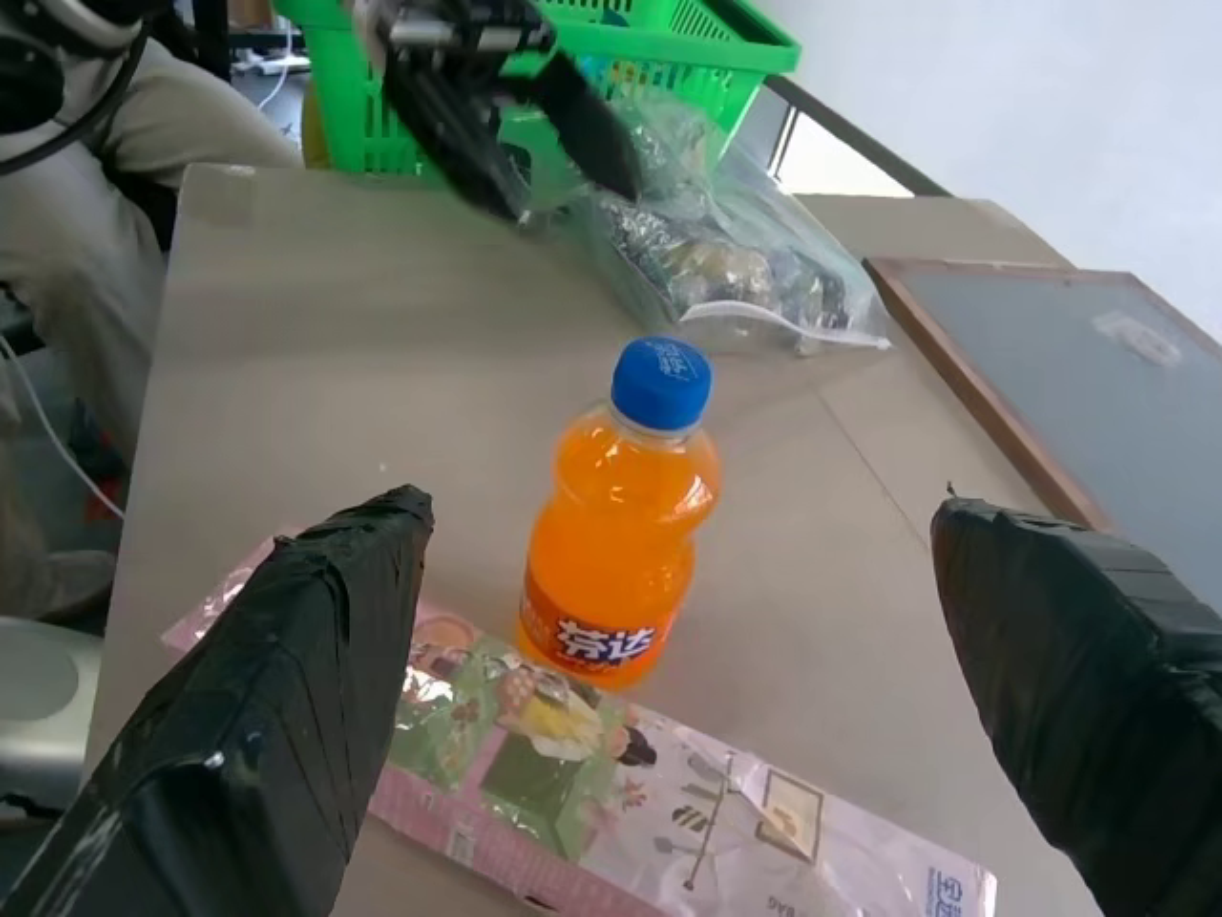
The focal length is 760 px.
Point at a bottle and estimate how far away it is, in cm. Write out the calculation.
Location: (638, 469)
Opposite edges: (555, 486), (693, 530)
Size in pixels = √((693 - 555)² + (530 - 486)²) = 145 px
True size ≈ 4.6 cm
Depth = focal length · true size / size in pixels = 760 · 4.6 / 145 = 24.1 cm
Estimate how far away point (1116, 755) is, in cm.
6.6
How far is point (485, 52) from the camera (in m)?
0.347
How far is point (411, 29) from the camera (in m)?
0.321
